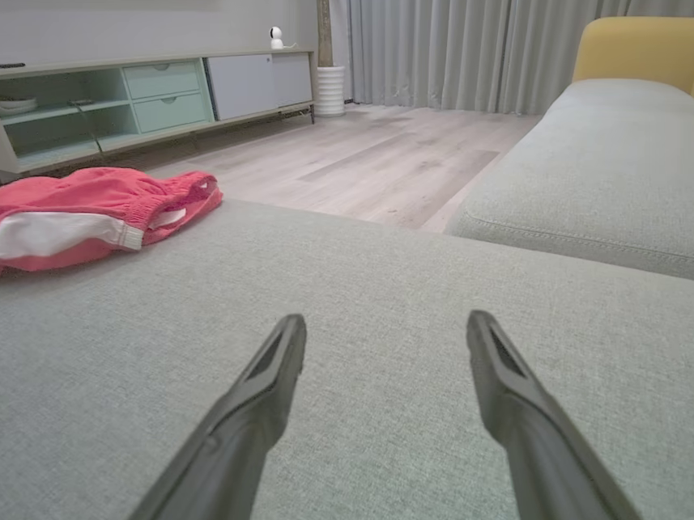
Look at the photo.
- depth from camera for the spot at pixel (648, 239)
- ~45.1 cm
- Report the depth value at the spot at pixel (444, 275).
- ~31.4 cm
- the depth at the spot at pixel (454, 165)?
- ~201.3 cm
